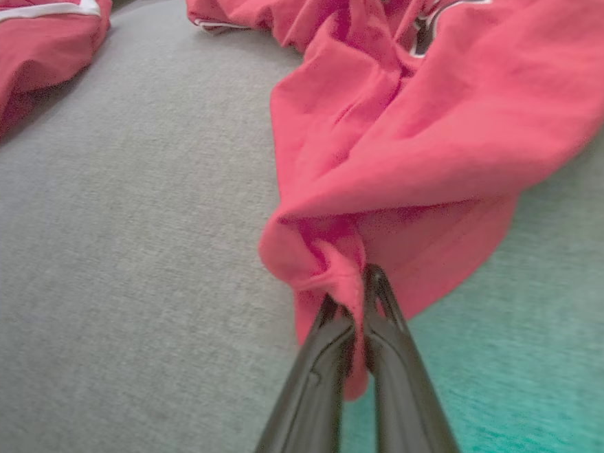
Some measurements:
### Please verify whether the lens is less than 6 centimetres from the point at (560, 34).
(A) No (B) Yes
A

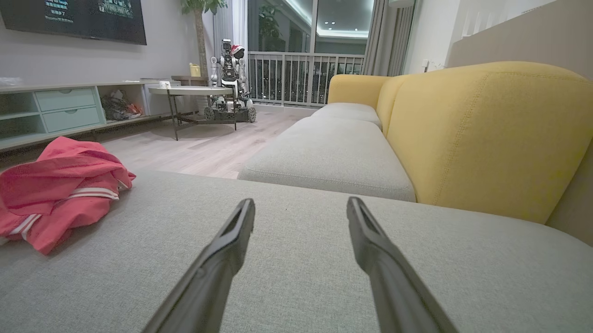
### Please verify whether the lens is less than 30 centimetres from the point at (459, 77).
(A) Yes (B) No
B

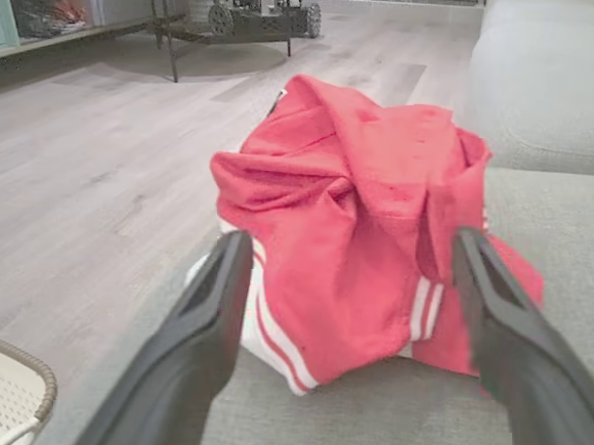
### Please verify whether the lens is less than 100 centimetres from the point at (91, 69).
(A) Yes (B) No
B

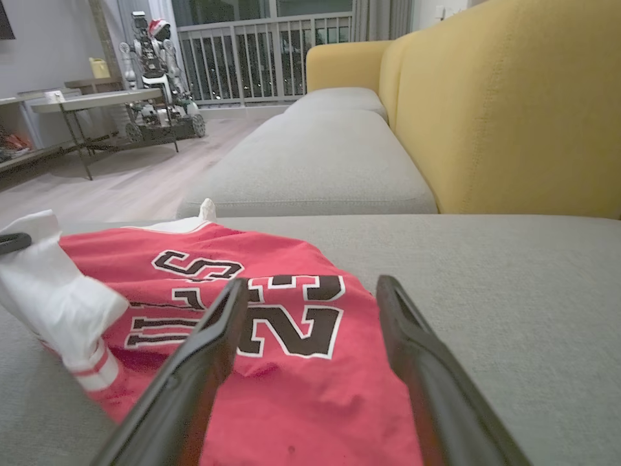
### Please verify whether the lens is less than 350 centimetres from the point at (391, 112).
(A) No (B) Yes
B

